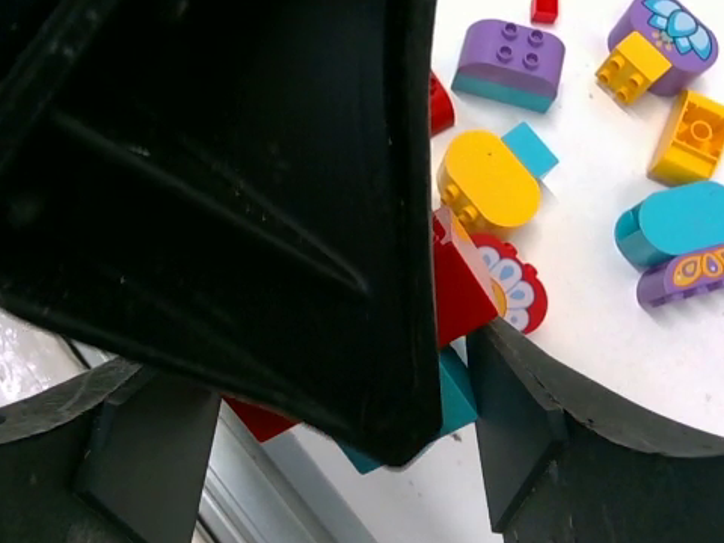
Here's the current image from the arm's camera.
Q1. How far is the spot at [86, 130] from me, looking through this camera?
A1. 0.064 meters

Q2. How far is the spot at [285, 255] from me, looking through this camera?
A2. 0.080 meters

Q3. How far is the spot at [664, 23] from me, looking through this camera?
A3. 0.357 meters

Q4. How far is the spot at [8, 281] from me, looking through this camera?
A4. 0.067 meters

Q5. How far is the spot at [549, 153] from me, looking through this camera?
A5. 0.336 meters

Q6. How far is the spot at [379, 500] from me, looking through this camera?
A6. 0.324 meters

